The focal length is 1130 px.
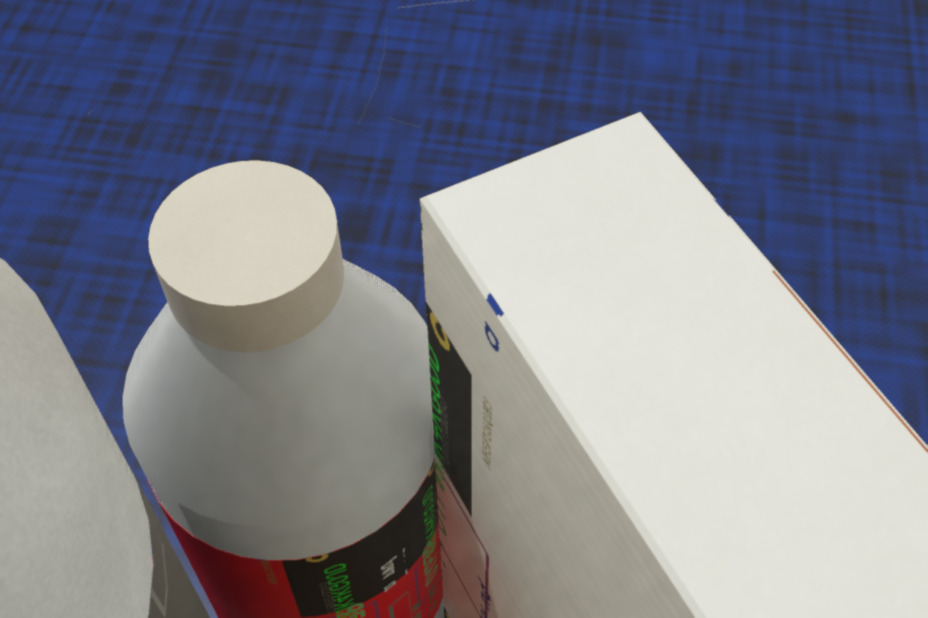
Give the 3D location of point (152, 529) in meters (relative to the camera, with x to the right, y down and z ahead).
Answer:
(-0.042, 0.030, 0.153)

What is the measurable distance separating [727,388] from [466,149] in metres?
0.265

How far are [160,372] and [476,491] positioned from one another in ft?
0.196

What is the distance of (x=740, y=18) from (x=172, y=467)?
0.316 m

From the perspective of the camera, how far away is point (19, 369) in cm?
11.5

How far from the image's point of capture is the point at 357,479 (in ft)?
0.662

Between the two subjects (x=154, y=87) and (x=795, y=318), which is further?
(x=154, y=87)

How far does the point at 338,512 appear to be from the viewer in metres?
0.202

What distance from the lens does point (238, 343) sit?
18.1 cm

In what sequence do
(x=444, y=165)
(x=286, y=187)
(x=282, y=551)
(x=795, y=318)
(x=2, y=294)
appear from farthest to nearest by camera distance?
(x=444, y=165) > (x=282, y=551) > (x=286, y=187) > (x=795, y=318) > (x=2, y=294)

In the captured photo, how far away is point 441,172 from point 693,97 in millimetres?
98

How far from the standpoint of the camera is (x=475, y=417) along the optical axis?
0.182 meters

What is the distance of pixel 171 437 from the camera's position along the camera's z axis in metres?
0.200

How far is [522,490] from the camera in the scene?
0.172 metres

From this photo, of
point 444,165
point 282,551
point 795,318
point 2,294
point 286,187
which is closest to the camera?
point 2,294

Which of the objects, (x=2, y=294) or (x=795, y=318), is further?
(x=795, y=318)

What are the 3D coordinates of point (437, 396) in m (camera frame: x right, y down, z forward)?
(-0.005, 0.016, 0.201)

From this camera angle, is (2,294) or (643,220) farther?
(643,220)

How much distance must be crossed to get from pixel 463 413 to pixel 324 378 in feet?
0.081

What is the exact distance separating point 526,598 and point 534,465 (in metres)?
0.048

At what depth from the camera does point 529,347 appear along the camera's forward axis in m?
0.145

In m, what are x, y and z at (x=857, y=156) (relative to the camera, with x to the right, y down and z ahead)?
(0.137, -0.053, 0.393)

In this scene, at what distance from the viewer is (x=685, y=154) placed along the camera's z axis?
39.5cm
